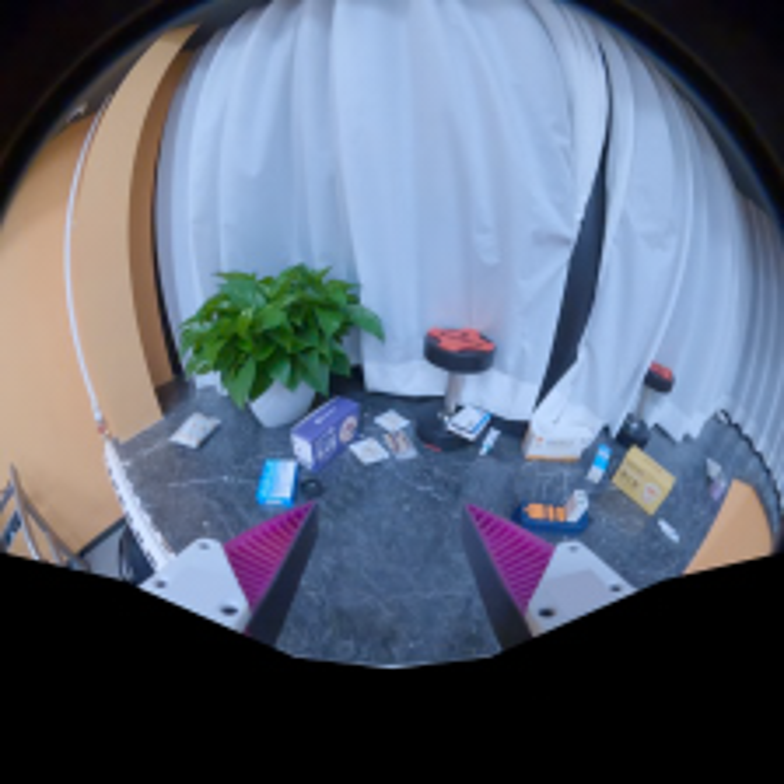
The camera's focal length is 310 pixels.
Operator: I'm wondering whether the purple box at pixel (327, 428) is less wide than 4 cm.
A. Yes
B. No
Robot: B. No
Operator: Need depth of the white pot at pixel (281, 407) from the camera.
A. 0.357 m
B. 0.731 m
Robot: B. 0.731 m
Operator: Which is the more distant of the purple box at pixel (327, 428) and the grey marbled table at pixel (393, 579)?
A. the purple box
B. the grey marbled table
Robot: A. the purple box
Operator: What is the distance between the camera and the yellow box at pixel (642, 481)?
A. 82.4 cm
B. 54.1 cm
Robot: B. 54.1 cm
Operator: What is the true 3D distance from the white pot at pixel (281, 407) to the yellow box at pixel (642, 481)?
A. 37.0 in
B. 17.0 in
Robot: A. 37.0 in
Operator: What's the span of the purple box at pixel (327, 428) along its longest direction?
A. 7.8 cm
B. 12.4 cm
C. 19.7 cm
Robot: C. 19.7 cm
